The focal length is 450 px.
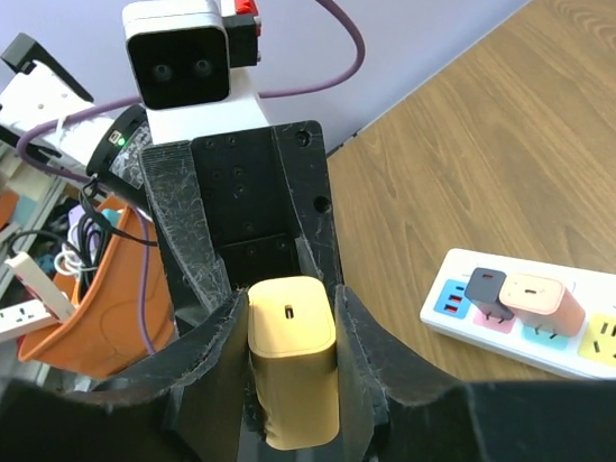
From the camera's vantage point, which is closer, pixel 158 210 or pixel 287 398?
pixel 287 398

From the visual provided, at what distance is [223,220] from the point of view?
0.693 ft

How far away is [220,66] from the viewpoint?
206mm

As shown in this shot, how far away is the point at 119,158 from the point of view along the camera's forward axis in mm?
265

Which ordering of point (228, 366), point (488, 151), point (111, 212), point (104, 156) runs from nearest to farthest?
point (228, 366) < point (104, 156) < point (488, 151) < point (111, 212)

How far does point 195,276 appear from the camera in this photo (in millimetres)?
173

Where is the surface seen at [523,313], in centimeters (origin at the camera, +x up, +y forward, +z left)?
(-5.8, 31.0, -15.2)

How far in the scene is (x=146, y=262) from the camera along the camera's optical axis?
657 mm

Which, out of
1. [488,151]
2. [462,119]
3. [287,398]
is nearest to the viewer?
[287,398]

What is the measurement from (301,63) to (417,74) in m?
0.189

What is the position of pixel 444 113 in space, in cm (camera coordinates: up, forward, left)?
(15.6, 59.2, -18.3)

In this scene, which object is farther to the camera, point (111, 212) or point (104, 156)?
point (111, 212)

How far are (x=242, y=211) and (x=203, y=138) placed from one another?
3.8 cm

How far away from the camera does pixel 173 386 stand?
68 mm

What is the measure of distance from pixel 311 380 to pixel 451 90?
56.7cm

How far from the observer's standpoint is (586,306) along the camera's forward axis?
0.313 metres

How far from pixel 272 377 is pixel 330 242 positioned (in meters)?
0.068

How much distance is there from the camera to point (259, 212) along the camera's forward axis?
0.215 m

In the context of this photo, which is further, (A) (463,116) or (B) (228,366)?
(A) (463,116)

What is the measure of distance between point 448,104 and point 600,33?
0.596ft

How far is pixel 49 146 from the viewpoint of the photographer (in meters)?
0.396

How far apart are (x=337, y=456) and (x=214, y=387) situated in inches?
15.56

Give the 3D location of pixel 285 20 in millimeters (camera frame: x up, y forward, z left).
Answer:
(309, 655, 33)
